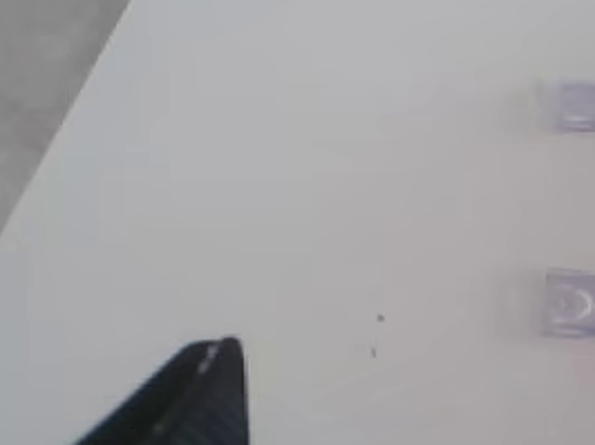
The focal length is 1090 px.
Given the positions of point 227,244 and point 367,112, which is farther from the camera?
point 367,112

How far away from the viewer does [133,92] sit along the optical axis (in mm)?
671

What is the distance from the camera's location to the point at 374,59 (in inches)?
25.66

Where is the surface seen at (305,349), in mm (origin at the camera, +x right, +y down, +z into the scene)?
(4, 59, 525)

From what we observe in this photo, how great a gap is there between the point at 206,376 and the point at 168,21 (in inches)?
24.58

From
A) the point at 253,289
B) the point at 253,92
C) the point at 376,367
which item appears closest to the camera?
the point at 376,367

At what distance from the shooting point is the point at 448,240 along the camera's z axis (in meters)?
0.550

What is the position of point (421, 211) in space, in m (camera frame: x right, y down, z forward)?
(0.064, -0.005, 0.566)

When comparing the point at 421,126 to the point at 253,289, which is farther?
the point at 421,126

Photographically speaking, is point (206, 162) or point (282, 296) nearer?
point (282, 296)

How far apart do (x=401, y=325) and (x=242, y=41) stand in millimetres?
244

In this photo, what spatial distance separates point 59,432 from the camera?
52.4cm

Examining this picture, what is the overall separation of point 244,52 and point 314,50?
0.043m

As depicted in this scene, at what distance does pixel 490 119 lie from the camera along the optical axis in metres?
0.600

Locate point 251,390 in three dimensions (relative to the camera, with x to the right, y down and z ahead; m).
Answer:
(-0.020, 0.076, 0.516)

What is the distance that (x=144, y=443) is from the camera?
96 mm

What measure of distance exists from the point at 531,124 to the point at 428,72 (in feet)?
0.248

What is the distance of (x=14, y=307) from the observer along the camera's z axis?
1.897 feet

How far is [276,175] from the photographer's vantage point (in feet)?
1.980

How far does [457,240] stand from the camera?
54.9cm

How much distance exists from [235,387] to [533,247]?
0.436 meters

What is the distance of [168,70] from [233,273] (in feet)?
0.562

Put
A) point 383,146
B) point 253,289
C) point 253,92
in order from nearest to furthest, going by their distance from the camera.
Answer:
point 253,289, point 383,146, point 253,92
